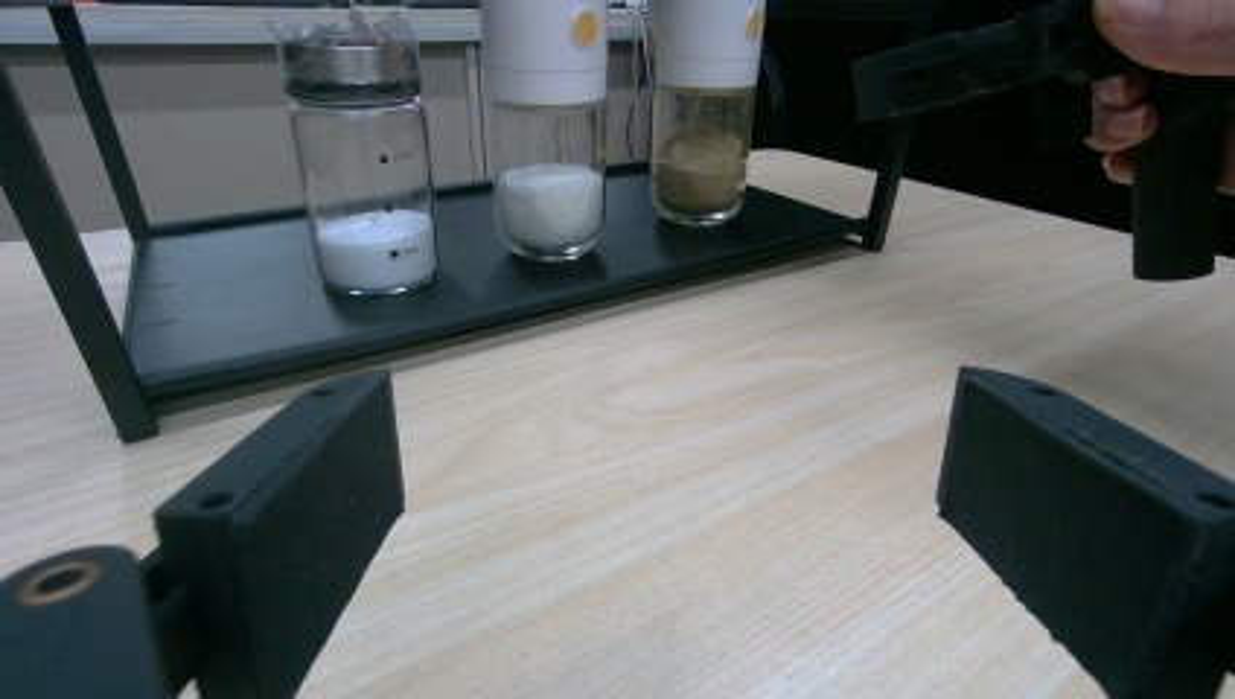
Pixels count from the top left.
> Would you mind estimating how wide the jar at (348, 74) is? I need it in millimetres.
52 millimetres.
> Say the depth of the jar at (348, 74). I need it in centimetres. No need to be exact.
25 centimetres.
